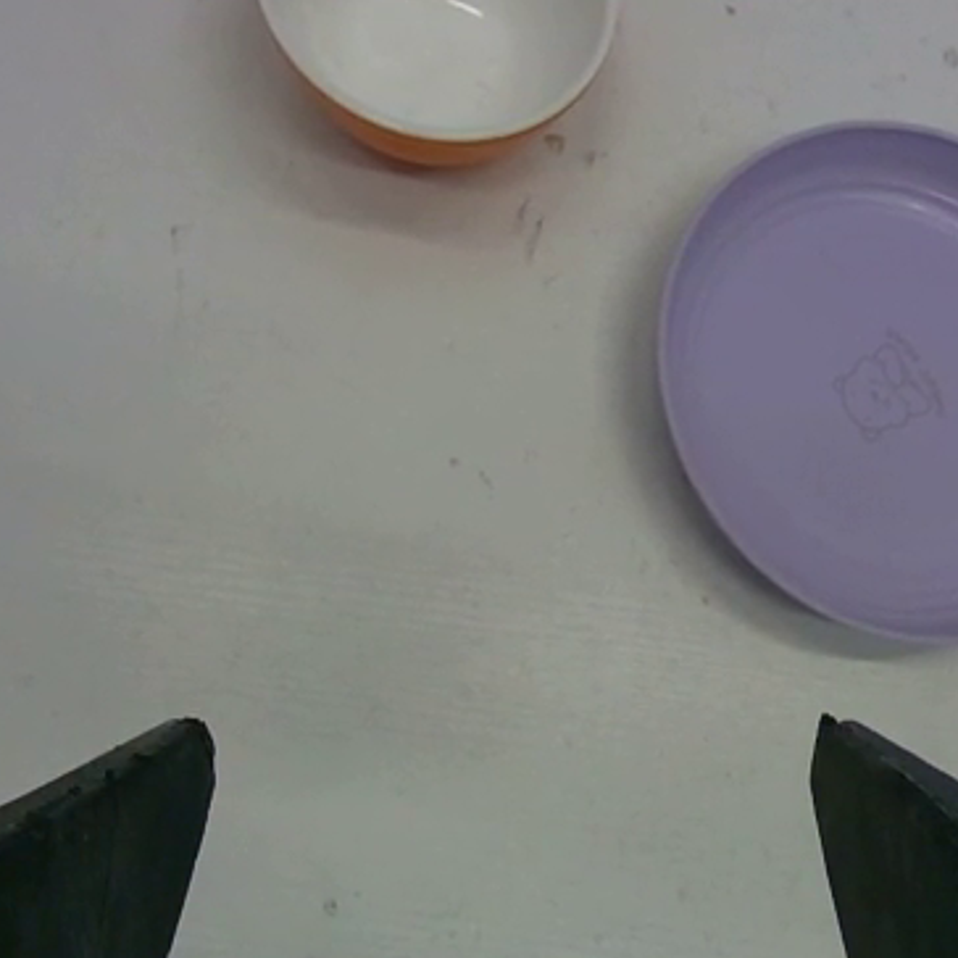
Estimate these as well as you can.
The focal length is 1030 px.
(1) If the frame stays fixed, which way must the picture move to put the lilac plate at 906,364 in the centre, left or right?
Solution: Left.
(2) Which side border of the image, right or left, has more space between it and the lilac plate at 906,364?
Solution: Left.
